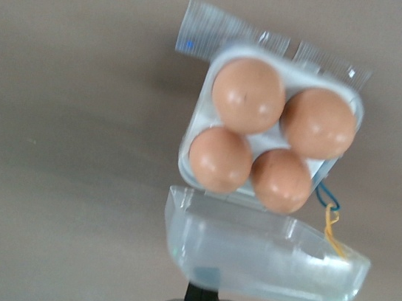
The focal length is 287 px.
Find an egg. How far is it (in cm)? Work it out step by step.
Location: (248, 94)
Edges: (243, 57), (254, 133)
Size in pixels = √((254 - 243)² + (133 - 57)²) = 77 px
True size ≈ 4.3 cm
Depth = focal length · true size / size in pixels = 287 · 4.3 / 77 = 16.0 cm
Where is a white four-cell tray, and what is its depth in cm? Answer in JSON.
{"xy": [269, 141], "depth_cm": 19.0}
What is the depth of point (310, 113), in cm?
16.5
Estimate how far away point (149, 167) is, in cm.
23.9
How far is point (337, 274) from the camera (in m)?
0.174
